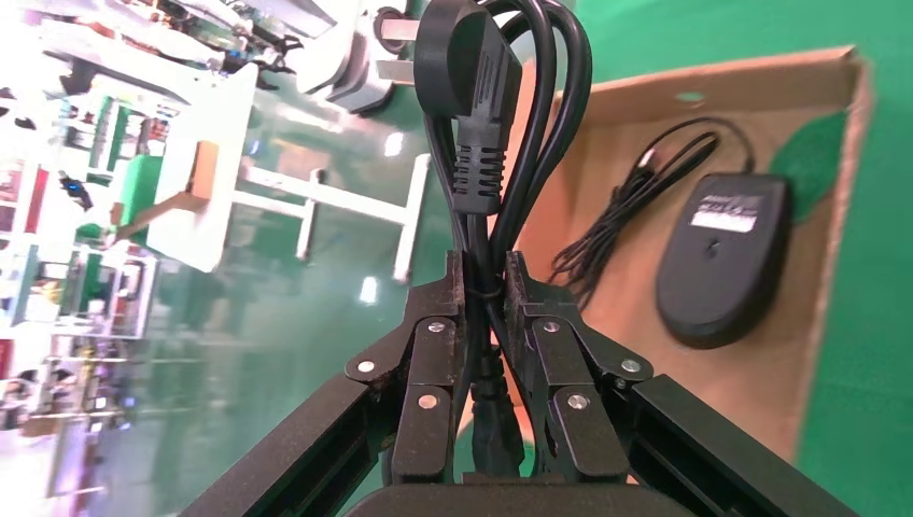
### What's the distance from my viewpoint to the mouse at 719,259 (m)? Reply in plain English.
The mouse at 719,259 is at a depth of 0.26 m.

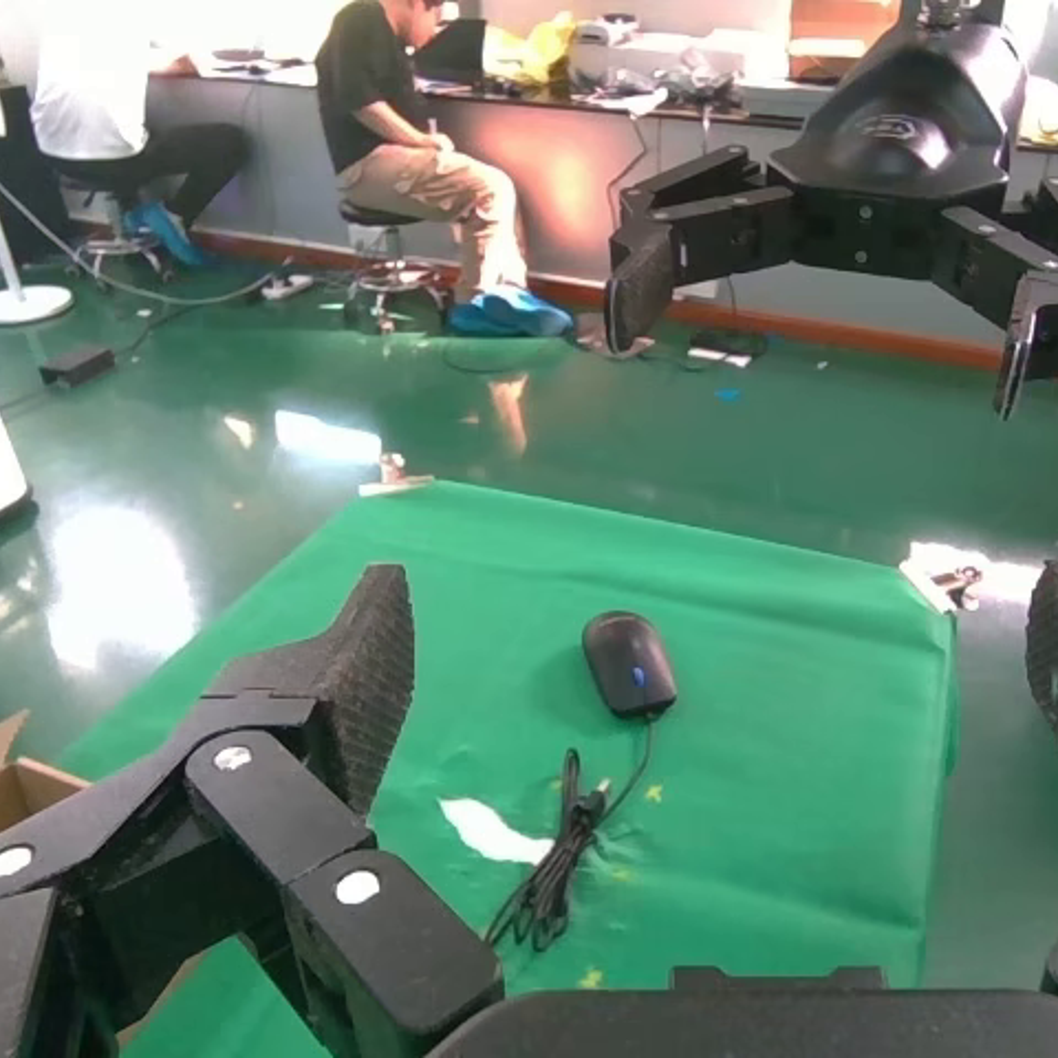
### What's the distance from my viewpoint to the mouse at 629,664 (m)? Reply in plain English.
The mouse at 629,664 is at a depth of 0.68 m.

